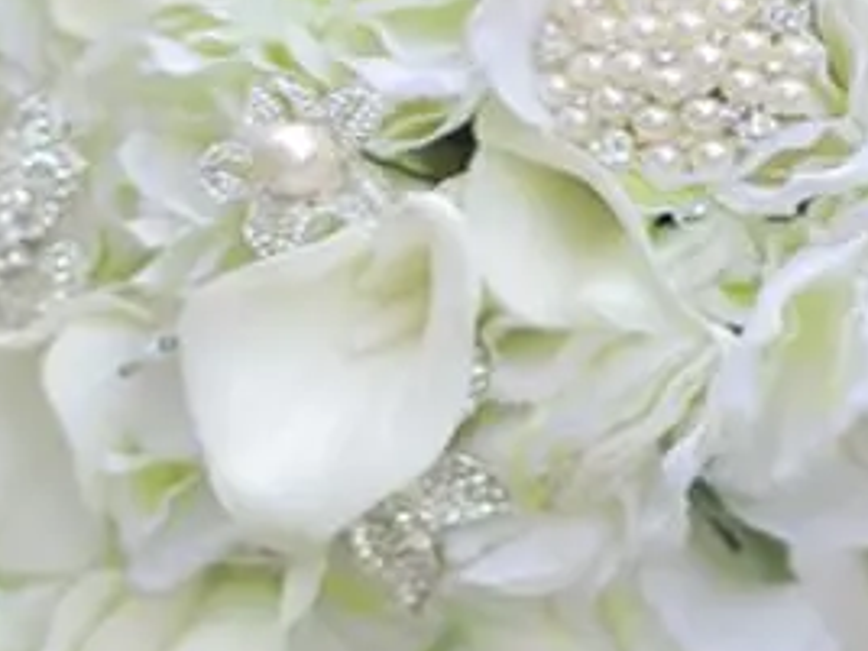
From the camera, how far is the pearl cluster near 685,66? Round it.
120 cm

